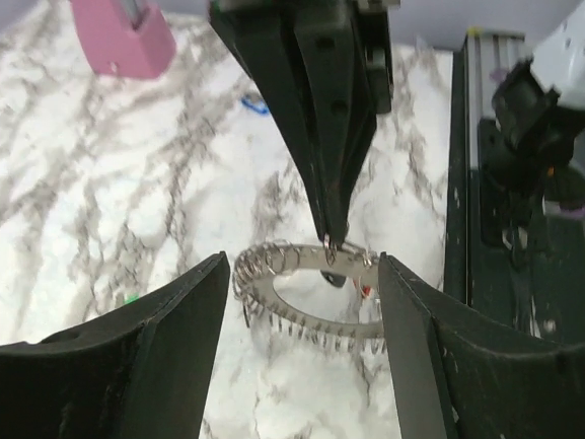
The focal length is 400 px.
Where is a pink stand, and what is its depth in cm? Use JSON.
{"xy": [120, 49], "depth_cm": 54.3}
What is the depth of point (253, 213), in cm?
45.4
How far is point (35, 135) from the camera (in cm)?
51.2
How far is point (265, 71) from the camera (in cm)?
17.0
